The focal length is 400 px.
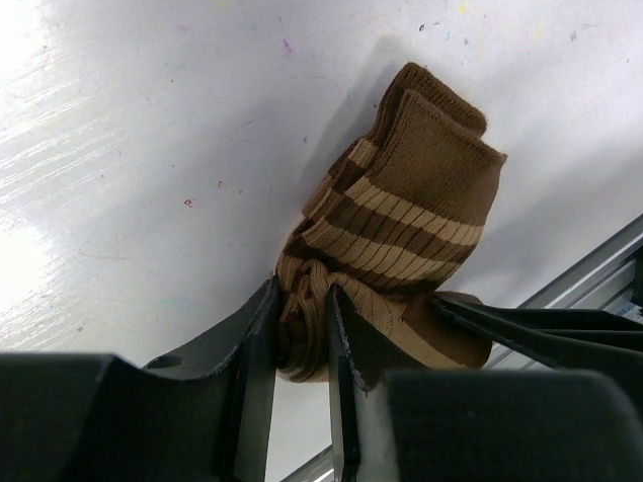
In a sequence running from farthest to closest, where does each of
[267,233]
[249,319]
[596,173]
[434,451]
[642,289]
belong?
[642,289] > [596,173] > [267,233] > [249,319] > [434,451]

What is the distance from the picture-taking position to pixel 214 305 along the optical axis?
149 mm

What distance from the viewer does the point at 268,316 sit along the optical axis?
0.110 metres

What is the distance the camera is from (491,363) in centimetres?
24.5

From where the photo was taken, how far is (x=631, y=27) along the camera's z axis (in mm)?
184

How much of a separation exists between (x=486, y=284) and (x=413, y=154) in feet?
0.372

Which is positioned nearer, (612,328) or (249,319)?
(249,319)

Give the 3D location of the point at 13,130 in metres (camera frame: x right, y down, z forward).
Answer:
(-0.081, -0.029, 0.103)

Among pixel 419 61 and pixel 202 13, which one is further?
pixel 419 61

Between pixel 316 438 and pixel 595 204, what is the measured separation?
0.684 ft

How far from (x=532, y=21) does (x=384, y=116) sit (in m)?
0.085

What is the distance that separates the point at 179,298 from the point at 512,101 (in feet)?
0.525

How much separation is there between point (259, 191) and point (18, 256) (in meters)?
0.075

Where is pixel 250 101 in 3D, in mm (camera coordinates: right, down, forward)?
(-22, -44, 126)

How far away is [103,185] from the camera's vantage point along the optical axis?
11.7 centimetres

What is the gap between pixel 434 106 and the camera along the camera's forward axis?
0.432ft

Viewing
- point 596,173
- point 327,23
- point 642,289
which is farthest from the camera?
point 642,289

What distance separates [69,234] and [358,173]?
92 millimetres

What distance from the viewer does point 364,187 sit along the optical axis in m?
0.135

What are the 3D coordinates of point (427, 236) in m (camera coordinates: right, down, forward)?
(0.041, -0.002, 0.154)

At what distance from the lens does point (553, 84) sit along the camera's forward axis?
0.178m

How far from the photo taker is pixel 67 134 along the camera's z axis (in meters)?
0.108

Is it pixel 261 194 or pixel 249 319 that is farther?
pixel 261 194
